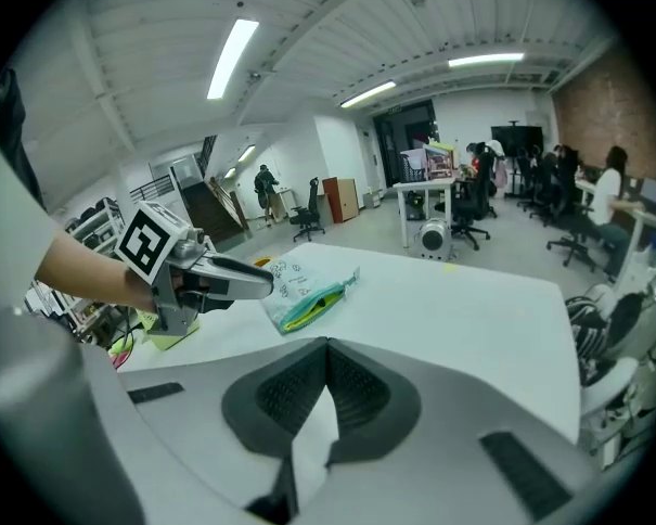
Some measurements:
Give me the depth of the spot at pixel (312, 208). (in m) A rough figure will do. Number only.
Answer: 3.12
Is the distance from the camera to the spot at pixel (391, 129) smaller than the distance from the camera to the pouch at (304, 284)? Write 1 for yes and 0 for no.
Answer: 0
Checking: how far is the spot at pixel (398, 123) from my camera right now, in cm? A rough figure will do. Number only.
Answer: 399
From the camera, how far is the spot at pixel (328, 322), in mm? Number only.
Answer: 264
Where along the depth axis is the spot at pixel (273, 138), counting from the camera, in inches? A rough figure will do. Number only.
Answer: 147
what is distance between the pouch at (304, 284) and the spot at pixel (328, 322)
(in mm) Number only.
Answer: 92
